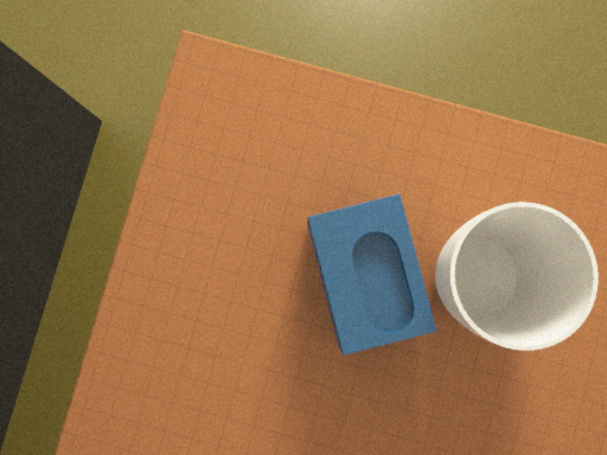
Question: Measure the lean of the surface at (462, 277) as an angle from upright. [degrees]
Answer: 90

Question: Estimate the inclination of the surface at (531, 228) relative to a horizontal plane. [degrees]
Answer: 84

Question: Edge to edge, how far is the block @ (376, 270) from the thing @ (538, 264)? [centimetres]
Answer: 1.0

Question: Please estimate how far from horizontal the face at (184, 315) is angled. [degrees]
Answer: 0

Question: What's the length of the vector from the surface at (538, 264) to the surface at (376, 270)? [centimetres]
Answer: 13.2

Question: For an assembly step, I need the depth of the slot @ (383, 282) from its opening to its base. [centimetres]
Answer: 1.0

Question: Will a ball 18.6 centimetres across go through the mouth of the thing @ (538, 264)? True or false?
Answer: false

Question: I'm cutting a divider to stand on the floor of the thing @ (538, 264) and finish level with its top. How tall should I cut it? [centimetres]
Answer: 11.5

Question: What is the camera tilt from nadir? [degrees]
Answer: 5

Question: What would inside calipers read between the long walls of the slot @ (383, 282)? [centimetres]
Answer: 3.6

